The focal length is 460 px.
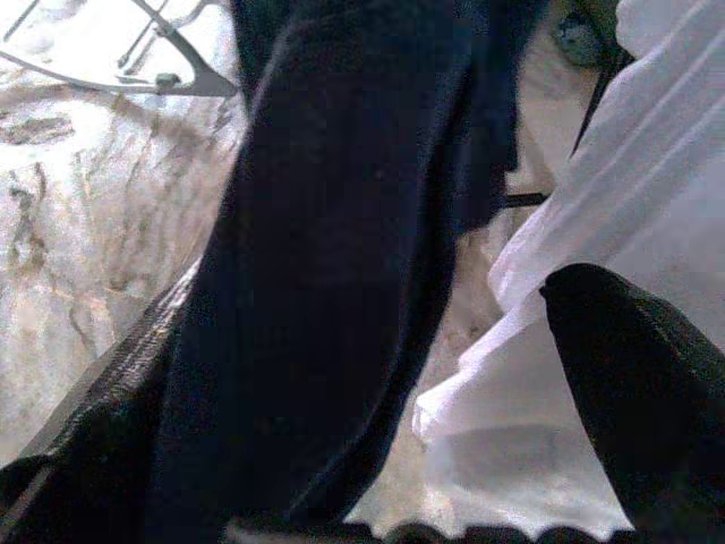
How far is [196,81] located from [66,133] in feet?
0.956

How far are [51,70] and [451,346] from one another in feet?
3.326

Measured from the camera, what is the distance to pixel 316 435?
6.8 centimetres

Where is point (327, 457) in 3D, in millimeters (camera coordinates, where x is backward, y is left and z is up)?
(-69, 5, -29)

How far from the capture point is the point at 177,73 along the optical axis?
102.3 centimetres

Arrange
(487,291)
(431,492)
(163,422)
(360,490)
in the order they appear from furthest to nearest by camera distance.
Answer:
(487,291)
(431,492)
(360,490)
(163,422)

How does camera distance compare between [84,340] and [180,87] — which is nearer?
[84,340]

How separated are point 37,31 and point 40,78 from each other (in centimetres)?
14.9

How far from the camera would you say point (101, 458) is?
56 mm

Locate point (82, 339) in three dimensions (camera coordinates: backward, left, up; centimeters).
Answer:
(-77.2, 47.3, -12.1)

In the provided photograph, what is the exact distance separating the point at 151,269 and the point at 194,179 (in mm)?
203

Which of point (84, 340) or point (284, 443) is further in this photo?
point (84, 340)

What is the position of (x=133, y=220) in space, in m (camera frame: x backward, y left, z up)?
(-0.872, 0.438, 0.088)

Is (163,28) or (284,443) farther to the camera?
(163,28)

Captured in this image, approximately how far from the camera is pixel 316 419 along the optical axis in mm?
67

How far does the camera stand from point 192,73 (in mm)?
1009

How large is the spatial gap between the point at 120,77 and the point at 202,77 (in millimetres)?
235

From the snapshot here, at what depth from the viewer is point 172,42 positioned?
84.2 cm

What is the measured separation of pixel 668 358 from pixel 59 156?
3.615 feet

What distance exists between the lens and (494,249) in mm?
903

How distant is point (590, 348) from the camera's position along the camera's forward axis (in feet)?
0.282

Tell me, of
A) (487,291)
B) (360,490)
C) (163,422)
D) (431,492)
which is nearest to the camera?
(163,422)

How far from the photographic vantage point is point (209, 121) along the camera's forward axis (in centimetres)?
98.2
